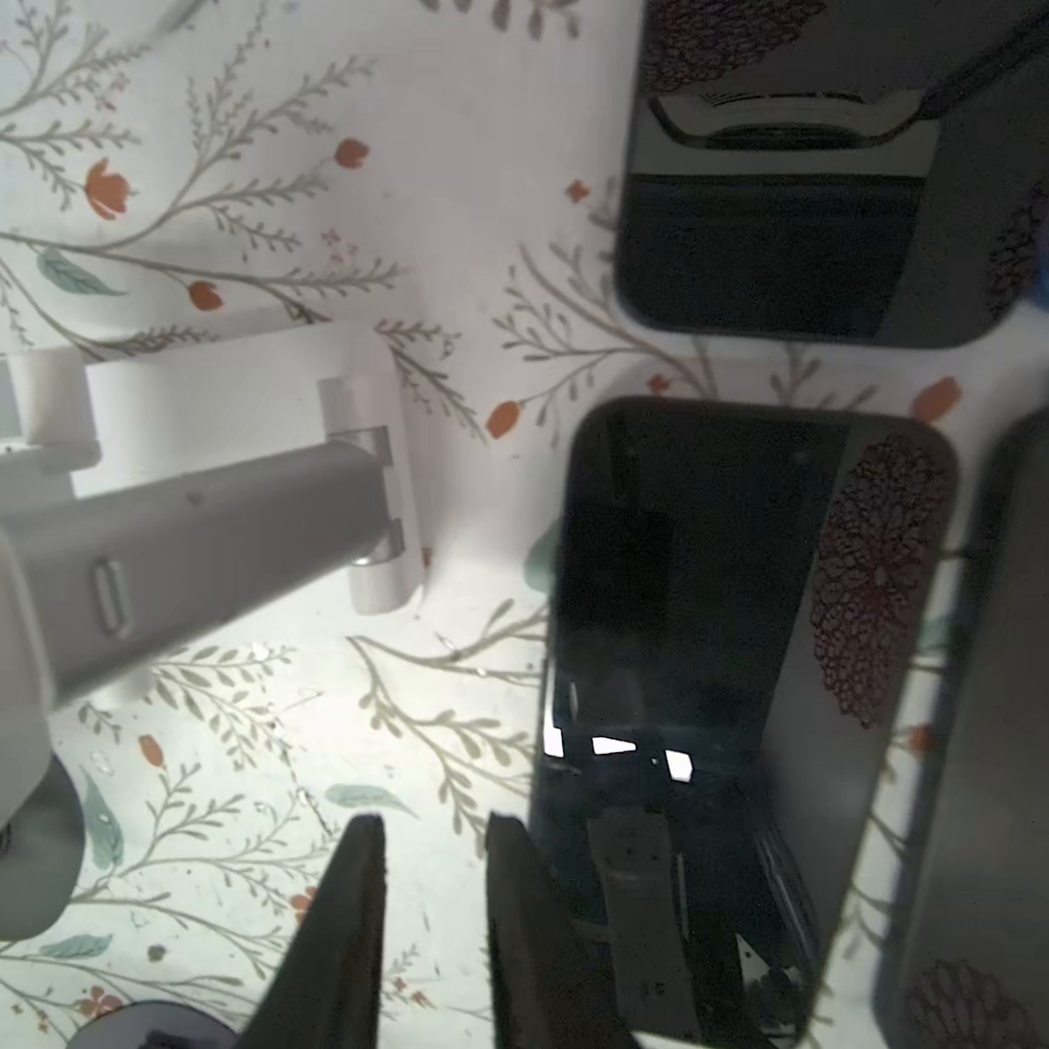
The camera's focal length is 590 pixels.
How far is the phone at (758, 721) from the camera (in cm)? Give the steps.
Real size ≈ 7.3 cm
Opposite edges: (548, 676), (884, 749)
Apparent size = √((884 - 548)² + (749 - 676)²) = 344 px
Depth = focal length × real size / apparent size = 590 × 7.3 / 344 = 12.5 cm
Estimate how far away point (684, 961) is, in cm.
14.7
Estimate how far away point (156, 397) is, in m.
0.134
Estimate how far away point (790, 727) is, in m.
0.131
